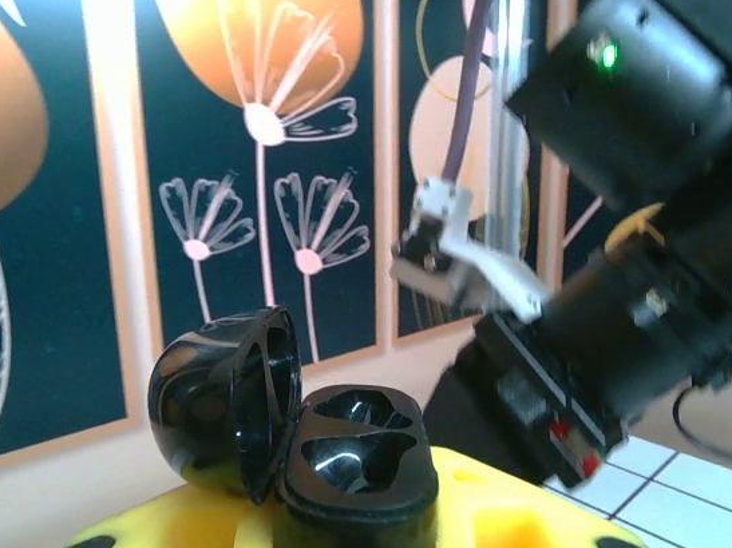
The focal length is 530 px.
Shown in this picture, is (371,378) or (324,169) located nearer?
(324,169)

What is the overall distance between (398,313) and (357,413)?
69.2cm

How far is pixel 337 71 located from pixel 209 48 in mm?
171

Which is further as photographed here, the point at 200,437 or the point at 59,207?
the point at 59,207

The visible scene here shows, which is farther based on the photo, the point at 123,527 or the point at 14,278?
the point at 14,278

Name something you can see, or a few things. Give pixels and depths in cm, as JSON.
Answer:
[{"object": "open black case", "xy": [356, 464], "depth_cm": 7.3}]

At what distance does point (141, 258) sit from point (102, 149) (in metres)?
0.109

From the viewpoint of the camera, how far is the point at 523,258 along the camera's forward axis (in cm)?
89.7

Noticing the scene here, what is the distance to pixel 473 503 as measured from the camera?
0.228 ft

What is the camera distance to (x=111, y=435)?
1.702 ft

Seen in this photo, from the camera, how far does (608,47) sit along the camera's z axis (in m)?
0.168

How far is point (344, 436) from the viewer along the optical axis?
74mm

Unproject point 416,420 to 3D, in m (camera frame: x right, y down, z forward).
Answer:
(0.008, 0.023, 0.084)

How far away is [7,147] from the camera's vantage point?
17.08 inches

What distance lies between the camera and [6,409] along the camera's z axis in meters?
0.454

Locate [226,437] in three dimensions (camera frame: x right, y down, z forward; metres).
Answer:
(-0.016, 0.019, 0.061)

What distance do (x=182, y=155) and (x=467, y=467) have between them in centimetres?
52.1

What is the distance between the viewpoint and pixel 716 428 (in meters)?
0.706
